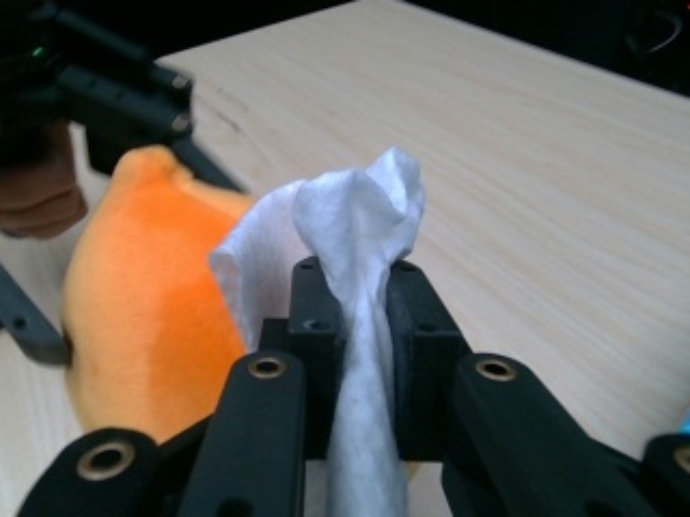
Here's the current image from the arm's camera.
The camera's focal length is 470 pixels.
How far from the camera would you say the spot at column 533, row 386 is?
6.5 cm.

Is the spot at column 611, row 128 nearer to the camera than the plush fruit seen at column 141, row 313, or the other way round?
The plush fruit seen at column 141, row 313.

How far does the crumpled white wipe seen at column 356, row 216 lie from the point of view of this shot?
9.7 cm.

Is the spot at column 516, row 72 farther from the camera than the spot at column 328, row 362?
Yes.

Looking at this photo, what's the depth of the spot at column 570, row 309?
26.5 cm.

Which is nearest the camera out of the spot at column 339, row 453 and the spot at column 682, row 324?
The spot at column 339, row 453.

